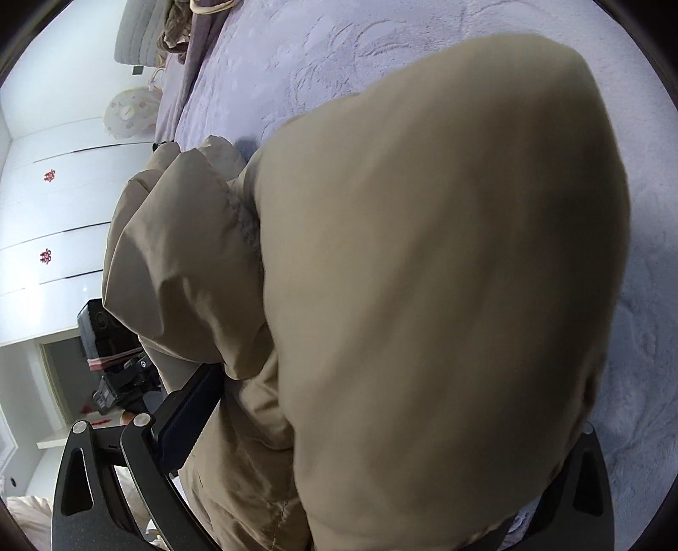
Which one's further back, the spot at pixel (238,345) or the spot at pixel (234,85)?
the spot at pixel (234,85)
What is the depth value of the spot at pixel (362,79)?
9.2cm
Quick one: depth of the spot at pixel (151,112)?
137.6cm
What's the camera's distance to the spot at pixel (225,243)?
10.1cm
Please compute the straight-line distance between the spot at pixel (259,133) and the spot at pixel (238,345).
16.1cm
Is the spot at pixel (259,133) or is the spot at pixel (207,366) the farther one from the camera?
the spot at pixel (259,133)
